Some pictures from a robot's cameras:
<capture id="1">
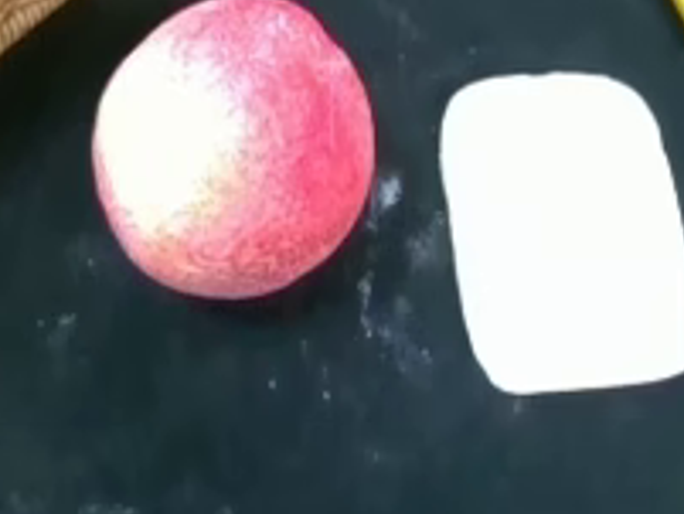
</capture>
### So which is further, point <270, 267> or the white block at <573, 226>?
The white block at <573, 226>, it's more distant.

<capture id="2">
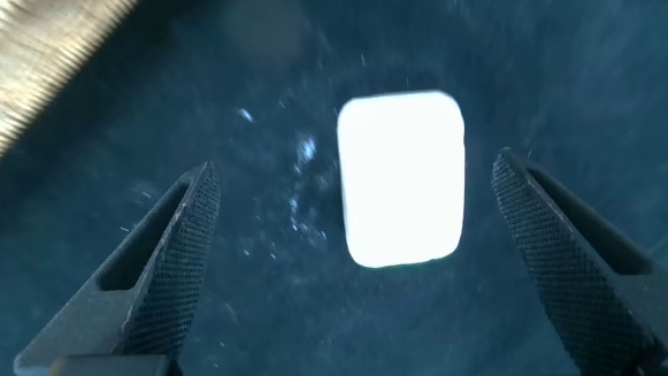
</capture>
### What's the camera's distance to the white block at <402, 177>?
It's roughly 18.1 centimeters from the lens.

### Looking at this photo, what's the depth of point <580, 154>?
That's 21.2 centimeters.

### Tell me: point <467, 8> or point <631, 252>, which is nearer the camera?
The nearer one is point <631, 252>.

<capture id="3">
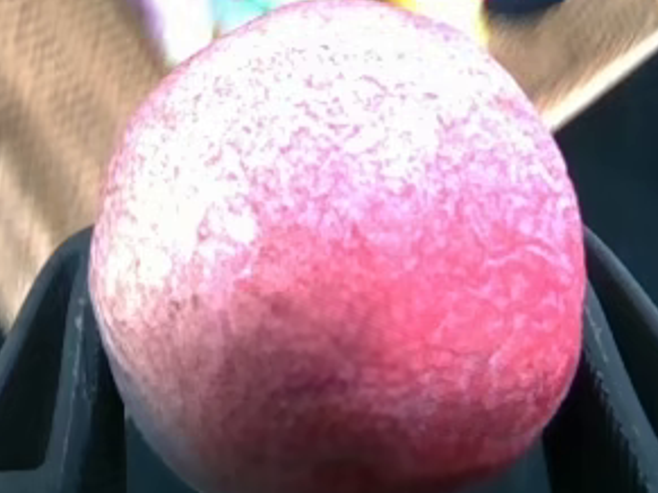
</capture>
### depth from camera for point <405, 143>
That's 8.6 centimeters.

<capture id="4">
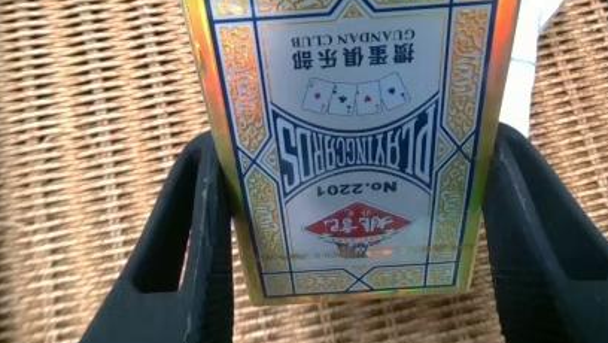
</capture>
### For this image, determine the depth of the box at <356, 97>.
Its depth is about 9.4 centimeters.

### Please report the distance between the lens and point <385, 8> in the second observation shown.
17.2 centimeters, roughly.

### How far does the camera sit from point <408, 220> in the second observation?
It's 18.9 centimeters away.

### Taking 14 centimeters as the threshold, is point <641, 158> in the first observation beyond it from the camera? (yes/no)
Yes.

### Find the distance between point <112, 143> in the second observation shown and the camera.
About 17.3 centimeters from the camera.

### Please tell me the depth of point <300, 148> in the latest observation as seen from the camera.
10.2 centimeters or so.

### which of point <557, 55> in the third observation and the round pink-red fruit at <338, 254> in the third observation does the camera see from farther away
That would be point <557, 55> in the third observation.

